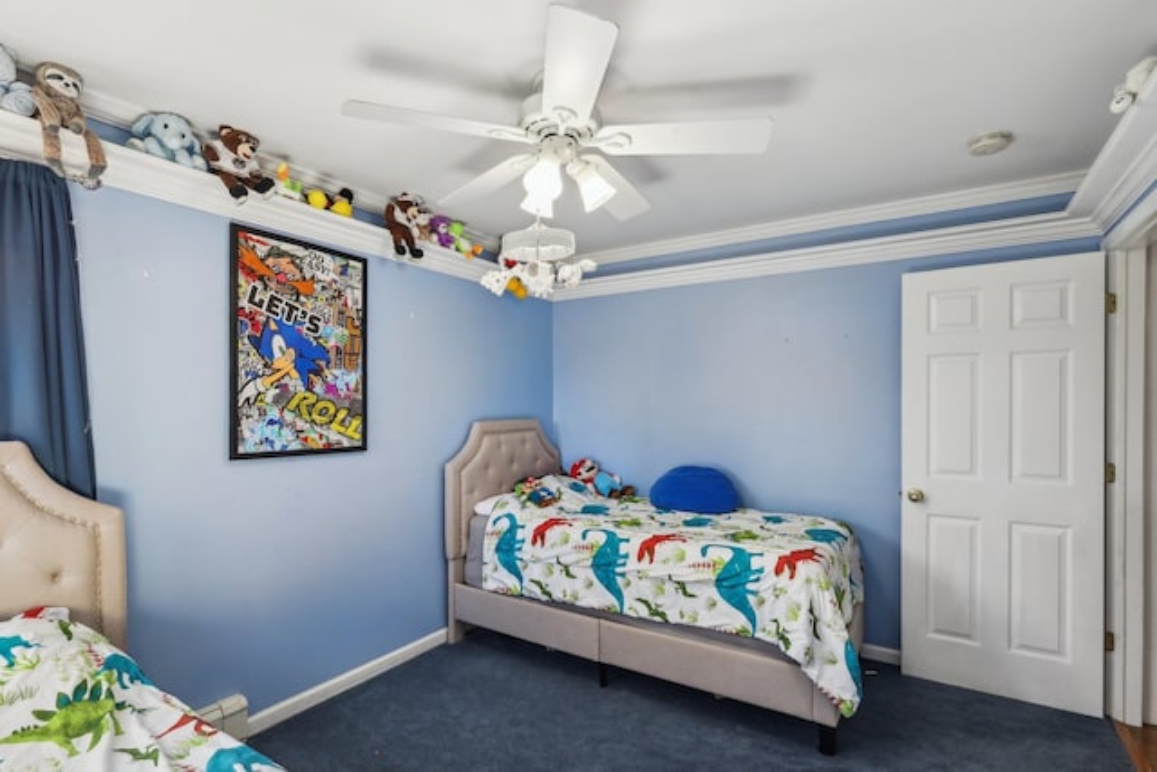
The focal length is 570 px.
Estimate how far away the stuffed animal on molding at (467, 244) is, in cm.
328.1
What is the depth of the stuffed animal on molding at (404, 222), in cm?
291.6
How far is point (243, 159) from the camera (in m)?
2.199
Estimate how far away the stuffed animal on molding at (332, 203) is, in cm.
265.1
